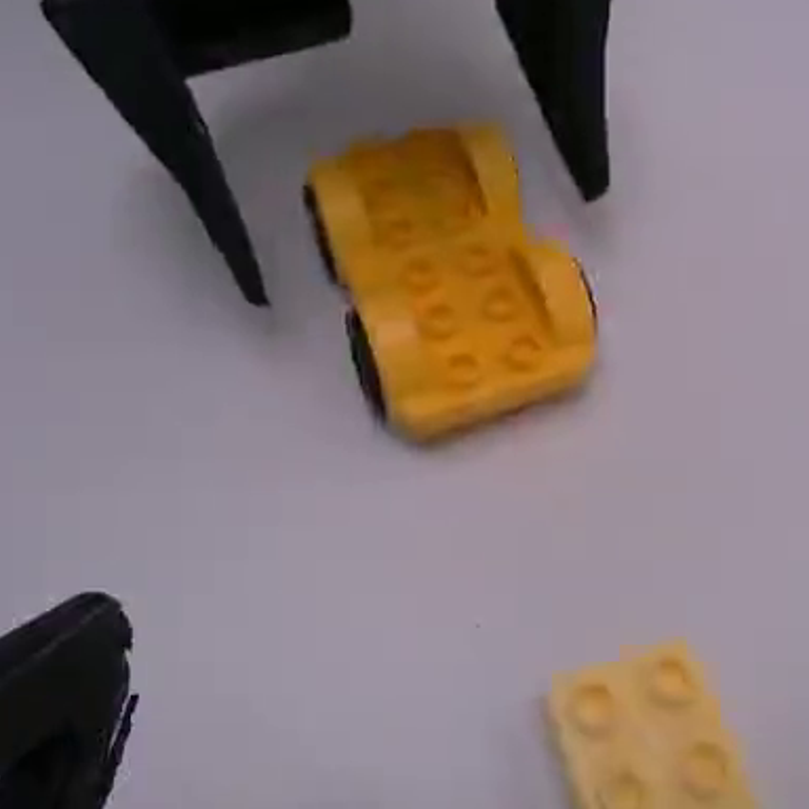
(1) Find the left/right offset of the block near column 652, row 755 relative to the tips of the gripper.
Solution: Roughly 2.4 centimetres right.
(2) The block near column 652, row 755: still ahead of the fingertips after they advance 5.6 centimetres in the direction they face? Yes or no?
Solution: No.
